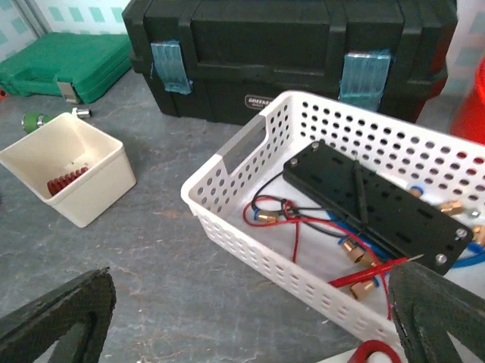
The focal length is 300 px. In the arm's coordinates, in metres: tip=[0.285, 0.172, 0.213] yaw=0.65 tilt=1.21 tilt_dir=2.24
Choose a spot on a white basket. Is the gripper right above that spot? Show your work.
White basket: pixel (410, 154)
Spot straight below the gripper: below the image
Offset right in the image ≈ 0.174 m
Offset up in the image ≈ 0.202 m
Image right, in the arm's axes = (cos(yaw), sin(yaw)) = (cos(0.65), sin(0.65)) = (0.796, 0.605)
Image up, in the arm's axes = (-sin(yaw), cos(yaw)) = (-0.605, 0.796)
Move = offset right · image right + offset up · image up = 0.174 · (0.796, 0.605) + 0.202 · (-0.605, 0.796) = (0.016, 0.266) m
Target = tip + move = (0.285, 0.172) + (0.016, 0.266) = (0.301, 0.438) m
Length of the move = √(0.016² + 0.266²) = 0.266 m
Lined up (within 0.02 m)? 0.266 ≥ 0.02, so no
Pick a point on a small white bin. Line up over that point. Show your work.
Small white bin: pixel (66, 145)
Spot straight below the gripper: below the image
Offset right in the image ≈ -0.281 m
Offset up in the image ≈ 0.290 m
Image right, in the arm's axes = (cos(yaw), sin(yaw)) = (cos(0.65), sin(0.65)) = (0.796, 0.605)
Image up, in the arm's axes = (-sin(yaw), cos(yaw)) = (-0.605, 0.796)
Move = offset right · image right + offset up · image up = -0.281 · (0.796, 0.605) + 0.290 · (-0.605, 0.796) = (-0.399, 0.061) m
Target = tip + move = (0.285, 0.172) + (-0.399, 0.061) = (-0.114, 0.233) m
Length of the move = √((-0.399)² + 0.061²) = 0.404 m
Lined up before the move (within 0.02 m)? 0.404 ≥ 0.02, so no
